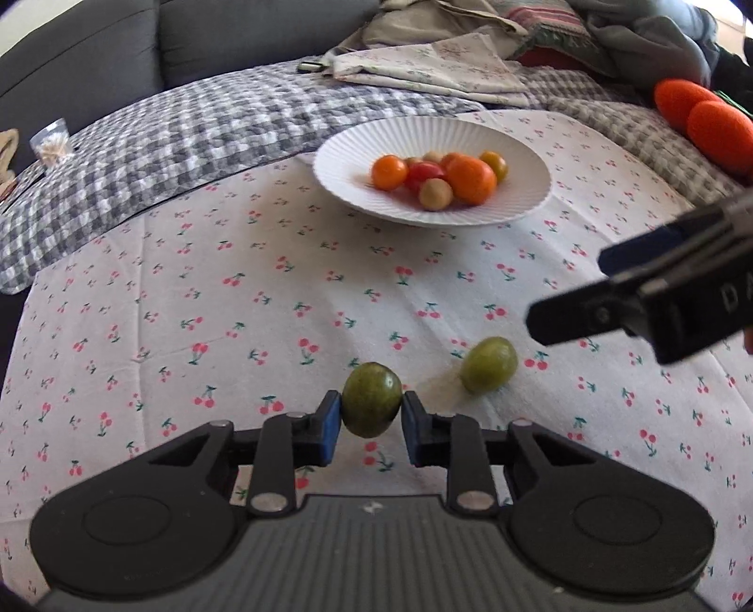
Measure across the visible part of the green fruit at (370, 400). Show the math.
Physical size ≈ 3.2 cm
Endpoints: (358, 436), (382, 365)
Size in the image = √((382 - 358)² + (436 - 365)²) = 75 px
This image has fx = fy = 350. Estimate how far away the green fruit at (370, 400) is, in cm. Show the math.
Distance = focal length × physical size / size in the image = 350 × 3.2 / 75 = 14.9 cm
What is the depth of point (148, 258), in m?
0.284
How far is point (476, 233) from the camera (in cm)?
28.0
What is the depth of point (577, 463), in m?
0.071
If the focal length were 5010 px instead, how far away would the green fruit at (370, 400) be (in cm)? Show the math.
Distance = focal length × physical size / size in the image = 5010 × 3.2 / 75 = 213.8 cm
